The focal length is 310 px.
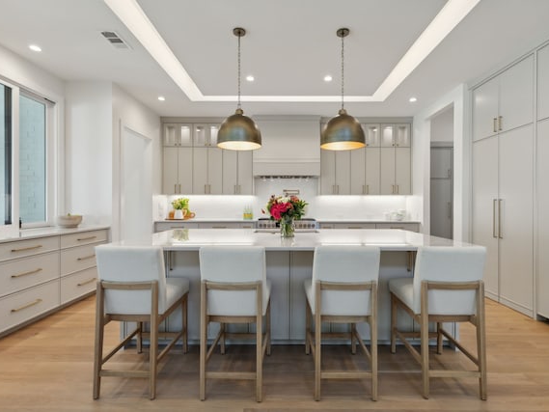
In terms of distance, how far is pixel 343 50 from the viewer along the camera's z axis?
3191 millimetres

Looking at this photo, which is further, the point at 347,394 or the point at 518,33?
the point at 518,33

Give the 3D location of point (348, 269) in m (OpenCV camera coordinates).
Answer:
(0.45, 0.38, 1.82)

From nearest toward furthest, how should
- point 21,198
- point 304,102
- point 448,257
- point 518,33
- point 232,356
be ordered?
point 448,257, point 232,356, point 518,33, point 21,198, point 304,102

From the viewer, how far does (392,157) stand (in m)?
5.57

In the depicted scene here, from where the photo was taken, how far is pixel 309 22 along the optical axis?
2.74 metres

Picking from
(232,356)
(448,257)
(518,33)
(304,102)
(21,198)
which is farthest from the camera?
(304,102)

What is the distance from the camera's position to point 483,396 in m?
1.79

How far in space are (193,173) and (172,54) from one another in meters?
2.44

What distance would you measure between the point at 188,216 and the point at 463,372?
4888mm

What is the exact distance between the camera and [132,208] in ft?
17.1

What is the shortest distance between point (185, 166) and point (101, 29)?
300cm

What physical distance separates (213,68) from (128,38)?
1010 millimetres

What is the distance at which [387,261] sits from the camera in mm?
2459

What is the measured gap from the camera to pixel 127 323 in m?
2.50

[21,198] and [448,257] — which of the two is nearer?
[448,257]

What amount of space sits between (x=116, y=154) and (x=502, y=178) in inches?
186

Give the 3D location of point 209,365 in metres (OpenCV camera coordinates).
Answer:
(-0.47, 1.15, 2.23)

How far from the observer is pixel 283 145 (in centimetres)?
545

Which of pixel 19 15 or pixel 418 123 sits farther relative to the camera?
pixel 418 123

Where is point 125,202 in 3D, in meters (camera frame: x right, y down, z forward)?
(-2.49, -0.07, 5.22)

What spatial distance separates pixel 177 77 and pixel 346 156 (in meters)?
3.13

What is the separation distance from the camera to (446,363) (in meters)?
2.21
